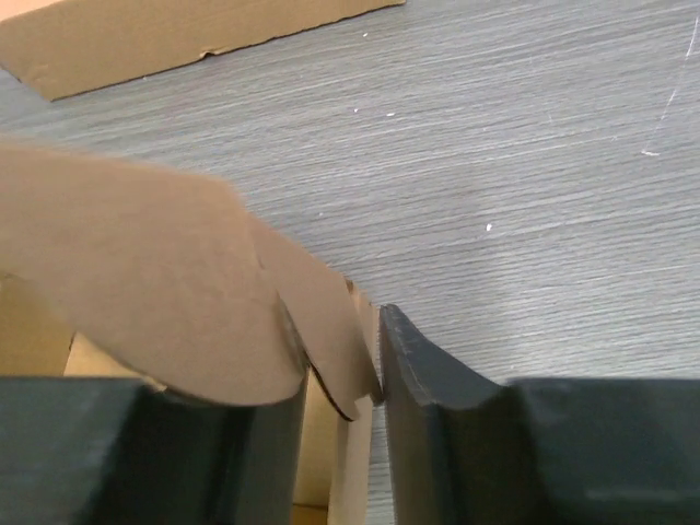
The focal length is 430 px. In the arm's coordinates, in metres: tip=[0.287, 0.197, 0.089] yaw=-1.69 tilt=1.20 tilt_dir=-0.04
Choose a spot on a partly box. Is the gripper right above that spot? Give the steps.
Partly box: at (142, 278)
Going straight down, the gripper lands at: (343, 313)
Offset right in the picture: about -0.006 m
Offset up in the picture: about -0.015 m (measured parallel to the ground, though from here the point appears above the landing spot)
Picture right, in the arm's axes = (cos(yaw), sin(yaw)) = (cos(-1.69), sin(-1.69)) = (-0.119, -0.993)
Picture up, in the arm's axes = (-sin(yaw), cos(yaw)) = (0.993, -0.119)
Move = offset right * picture right + offset up * picture up = -0.006 * (-0.119, -0.993) + (-0.015) * (0.993, -0.119) = (-0.014, 0.008) m
New position = tip + move = (0.287, 0.197) + (-0.014, 0.008) = (0.273, 0.205) m
Distance to move = sqrt((-0.014)^2 + 0.008^2) = 0.016 m
Lined up (within 0.02 m)? 0.016 < 0.02, so yes
